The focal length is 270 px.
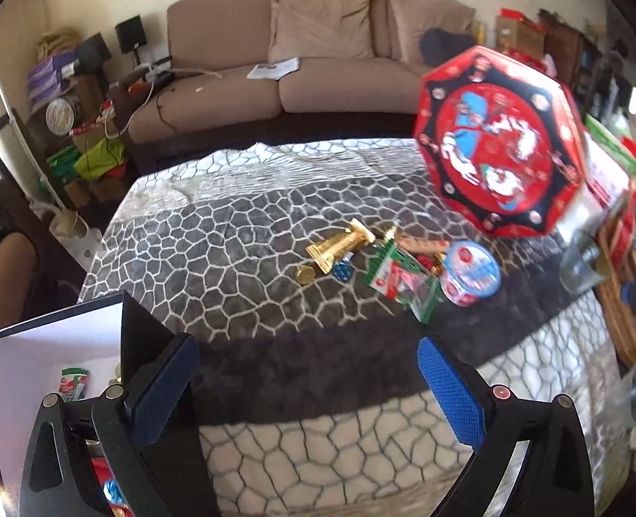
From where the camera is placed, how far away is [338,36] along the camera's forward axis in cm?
96.1

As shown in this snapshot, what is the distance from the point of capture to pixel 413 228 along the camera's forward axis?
1.187ft

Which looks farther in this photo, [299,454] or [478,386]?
[299,454]

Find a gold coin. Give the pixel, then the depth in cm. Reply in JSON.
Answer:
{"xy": [304, 274], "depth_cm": 30.6}

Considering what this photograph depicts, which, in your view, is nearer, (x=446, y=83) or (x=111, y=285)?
(x=446, y=83)

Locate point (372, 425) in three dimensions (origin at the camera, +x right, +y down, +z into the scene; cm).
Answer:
(5.3, 15.9, 21.4)

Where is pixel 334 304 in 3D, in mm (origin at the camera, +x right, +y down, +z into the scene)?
(19, 51, 295)

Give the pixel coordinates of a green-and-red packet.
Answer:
[73, 381]

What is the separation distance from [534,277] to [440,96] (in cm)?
29.6

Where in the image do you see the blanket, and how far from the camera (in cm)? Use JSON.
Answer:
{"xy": [265, 224], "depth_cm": 37.0}

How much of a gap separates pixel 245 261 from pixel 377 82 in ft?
2.944

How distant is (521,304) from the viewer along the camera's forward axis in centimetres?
28.0

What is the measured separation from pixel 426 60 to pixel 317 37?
0.585 meters

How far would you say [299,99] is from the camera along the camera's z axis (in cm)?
83.0

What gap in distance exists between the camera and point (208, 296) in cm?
30.2

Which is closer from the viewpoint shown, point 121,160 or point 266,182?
point 266,182

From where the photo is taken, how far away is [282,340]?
10.60 inches

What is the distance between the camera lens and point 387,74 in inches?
33.46

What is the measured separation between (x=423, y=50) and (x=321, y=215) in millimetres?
1350

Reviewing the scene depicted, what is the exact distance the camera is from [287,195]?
406 mm
